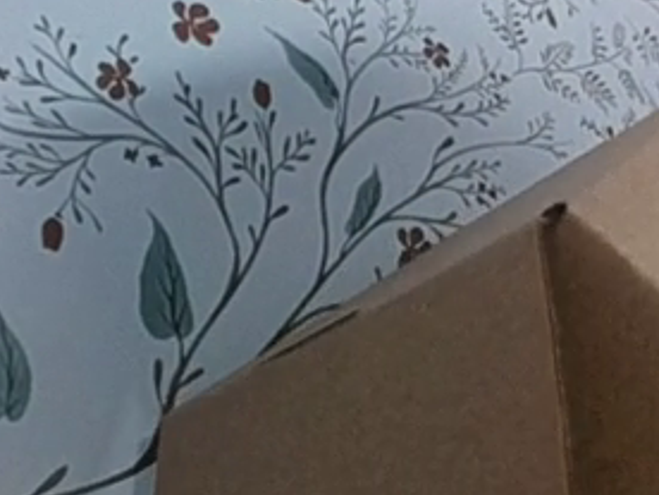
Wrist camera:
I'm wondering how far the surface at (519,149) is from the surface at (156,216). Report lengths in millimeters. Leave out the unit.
162
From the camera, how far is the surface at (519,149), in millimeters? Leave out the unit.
308
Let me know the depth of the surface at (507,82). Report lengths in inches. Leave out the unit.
12.7
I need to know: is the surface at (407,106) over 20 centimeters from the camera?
Yep
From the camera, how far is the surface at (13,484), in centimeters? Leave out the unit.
15.5
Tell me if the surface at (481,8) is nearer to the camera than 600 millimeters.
Yep
